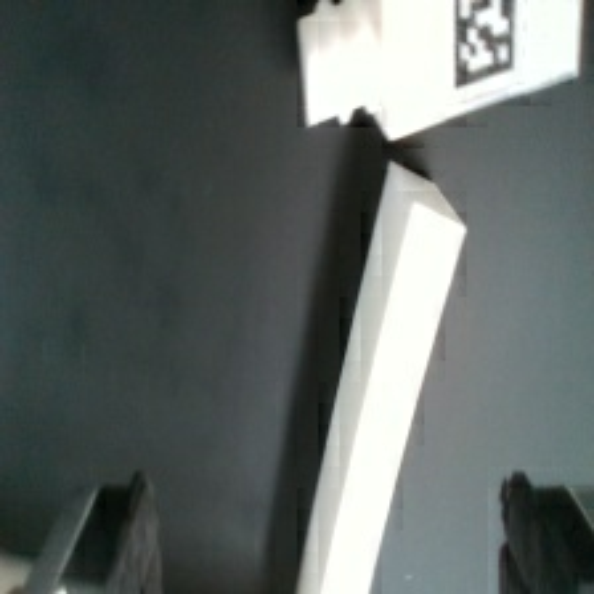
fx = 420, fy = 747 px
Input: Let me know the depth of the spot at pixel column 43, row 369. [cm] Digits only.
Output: 17.8
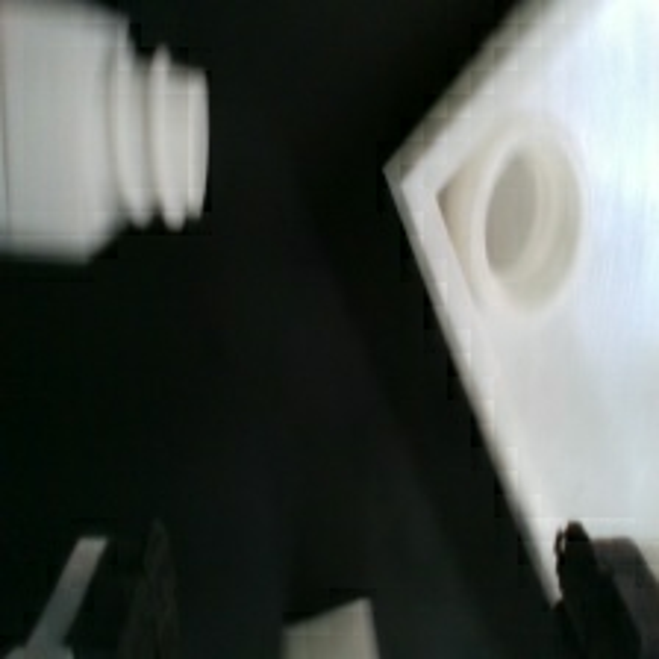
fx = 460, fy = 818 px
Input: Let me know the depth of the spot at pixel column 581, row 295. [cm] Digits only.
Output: 15.4
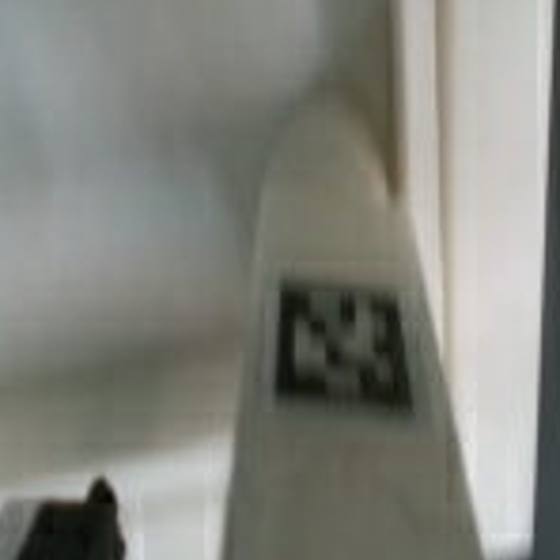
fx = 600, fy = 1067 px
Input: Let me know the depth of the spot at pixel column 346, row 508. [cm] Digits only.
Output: 7.6
